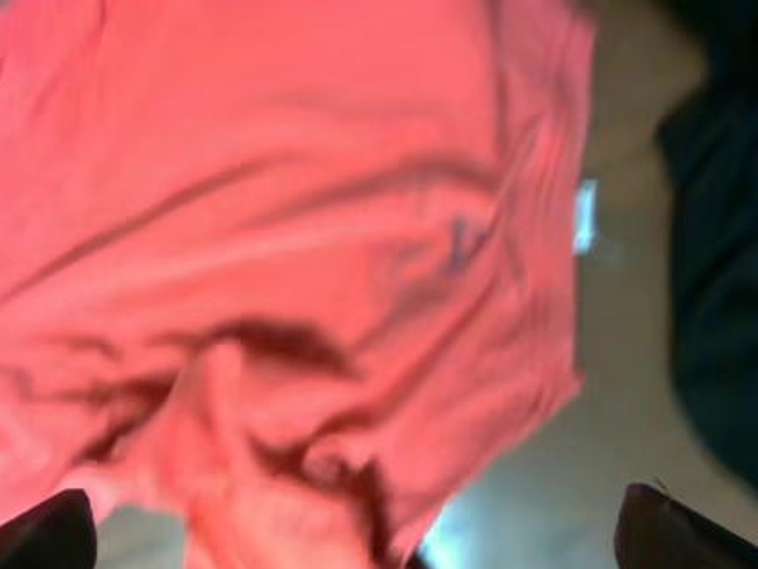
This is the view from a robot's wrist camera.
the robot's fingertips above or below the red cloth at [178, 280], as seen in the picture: below
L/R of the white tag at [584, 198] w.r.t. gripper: right
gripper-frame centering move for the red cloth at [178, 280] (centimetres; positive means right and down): [-11, 6]
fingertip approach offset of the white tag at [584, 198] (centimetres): 25
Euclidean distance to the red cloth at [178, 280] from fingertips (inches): 12
